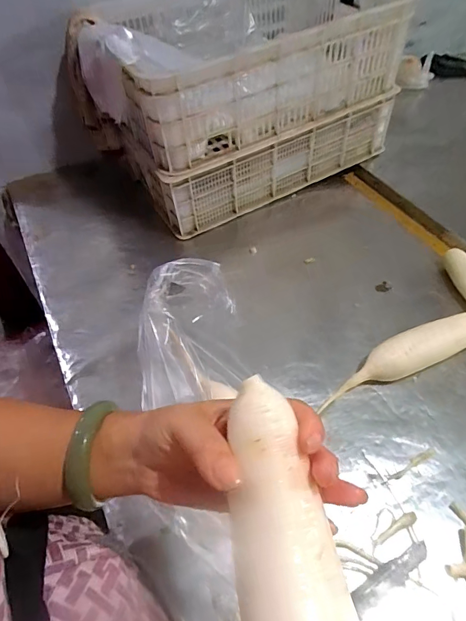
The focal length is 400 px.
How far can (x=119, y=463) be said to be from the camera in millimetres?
289

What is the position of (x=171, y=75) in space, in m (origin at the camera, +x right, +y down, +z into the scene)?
(-0.095, -0.362, 0.613)

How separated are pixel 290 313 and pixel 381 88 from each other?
56.6cm

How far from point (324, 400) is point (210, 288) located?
0.256 meters

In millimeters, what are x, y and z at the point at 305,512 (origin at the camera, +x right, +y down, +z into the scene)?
(39, 107, 215)

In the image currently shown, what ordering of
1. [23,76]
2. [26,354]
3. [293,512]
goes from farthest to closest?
1. [26,354]
2. [23,76]
3. [293,512]

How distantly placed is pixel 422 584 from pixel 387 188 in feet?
2.516

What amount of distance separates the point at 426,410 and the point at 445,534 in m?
0.173

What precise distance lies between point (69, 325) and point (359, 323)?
0.536 meters

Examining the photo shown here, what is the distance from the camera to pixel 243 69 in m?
0.668

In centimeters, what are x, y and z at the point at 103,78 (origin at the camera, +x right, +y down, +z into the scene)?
(-23.1, -41.6, 71.6)

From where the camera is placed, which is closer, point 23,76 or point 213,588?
point 213,588

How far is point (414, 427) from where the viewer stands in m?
0.609

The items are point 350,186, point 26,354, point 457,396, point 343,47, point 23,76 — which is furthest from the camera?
point 26,354

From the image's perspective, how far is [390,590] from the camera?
18.73 inches

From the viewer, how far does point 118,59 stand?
650 mm

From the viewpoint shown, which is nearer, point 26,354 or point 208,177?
point 208,177

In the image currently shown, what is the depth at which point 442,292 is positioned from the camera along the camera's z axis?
2.551 ft

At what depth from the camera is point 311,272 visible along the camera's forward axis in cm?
80.5

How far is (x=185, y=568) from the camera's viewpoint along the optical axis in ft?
1.634

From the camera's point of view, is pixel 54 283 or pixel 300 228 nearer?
pixel 54 283

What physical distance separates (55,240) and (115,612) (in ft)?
2.437

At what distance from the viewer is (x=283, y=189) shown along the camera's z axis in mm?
931
